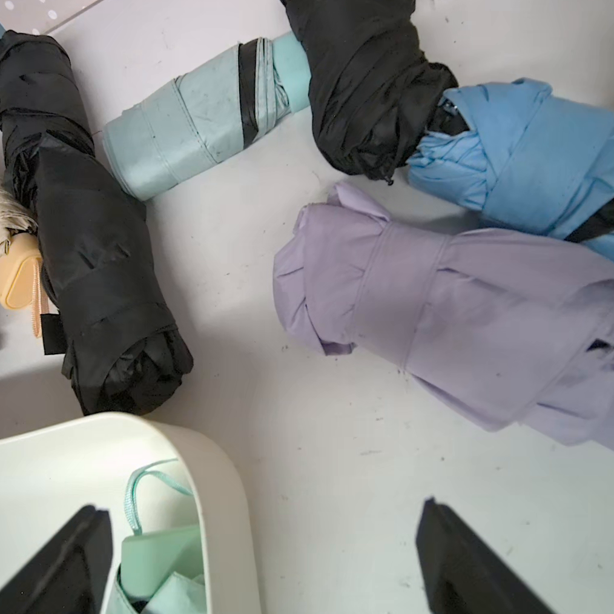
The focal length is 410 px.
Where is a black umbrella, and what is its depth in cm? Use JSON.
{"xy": [127, 355], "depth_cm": 22.3}
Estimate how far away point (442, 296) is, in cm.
18.1
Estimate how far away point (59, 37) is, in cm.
41.6
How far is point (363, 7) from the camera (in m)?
0.23
